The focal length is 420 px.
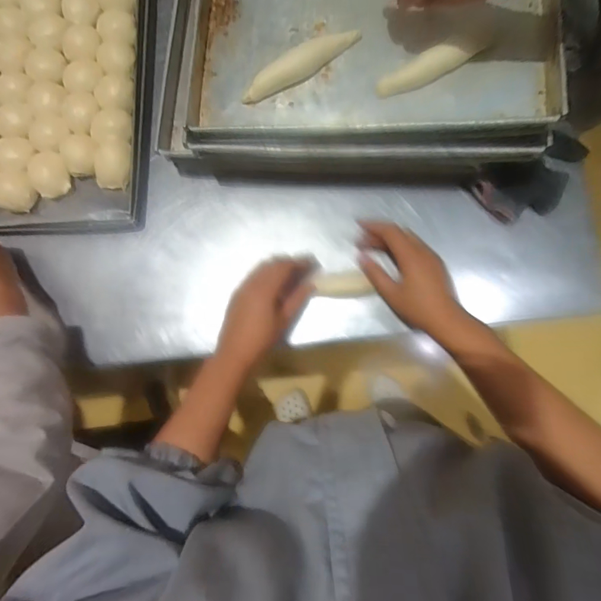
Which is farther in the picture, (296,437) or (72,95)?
(72,95)

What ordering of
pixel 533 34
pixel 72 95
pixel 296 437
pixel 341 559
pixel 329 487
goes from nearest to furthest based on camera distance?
pixel 341 559 < pixel 329 487 < pixel 296 437 < pixel 533 34 < pixel 72 95

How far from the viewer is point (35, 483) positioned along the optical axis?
0.353 metres

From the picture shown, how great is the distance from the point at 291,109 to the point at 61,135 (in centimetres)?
29.7

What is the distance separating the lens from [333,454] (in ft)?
0.872

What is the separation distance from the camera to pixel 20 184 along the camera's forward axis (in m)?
0.525

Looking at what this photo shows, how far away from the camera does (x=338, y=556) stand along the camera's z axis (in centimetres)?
20.2

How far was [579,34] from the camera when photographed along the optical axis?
504mm

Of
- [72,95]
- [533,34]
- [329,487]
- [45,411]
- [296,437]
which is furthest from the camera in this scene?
[72,95]

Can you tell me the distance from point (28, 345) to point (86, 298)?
0.408ft

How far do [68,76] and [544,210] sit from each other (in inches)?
24.04

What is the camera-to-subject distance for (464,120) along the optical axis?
1.398ft

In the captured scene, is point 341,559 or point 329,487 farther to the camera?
point 329,487

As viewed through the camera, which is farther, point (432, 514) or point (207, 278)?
point (207, 278)

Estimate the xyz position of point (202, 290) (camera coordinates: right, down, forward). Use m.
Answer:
(-0.123, -0.012, 0.528)

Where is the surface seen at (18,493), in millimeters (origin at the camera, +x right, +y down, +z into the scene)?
(-226, 155, 337)

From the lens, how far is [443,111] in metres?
0.433

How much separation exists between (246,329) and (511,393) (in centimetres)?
26.0

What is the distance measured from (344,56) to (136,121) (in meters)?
0.266

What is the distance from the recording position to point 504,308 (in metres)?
0.522

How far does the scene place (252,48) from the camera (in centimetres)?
47.9

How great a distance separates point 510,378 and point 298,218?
0.984 ft

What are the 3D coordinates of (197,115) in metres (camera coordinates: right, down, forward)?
(-0.115, -0.206, 0.468)
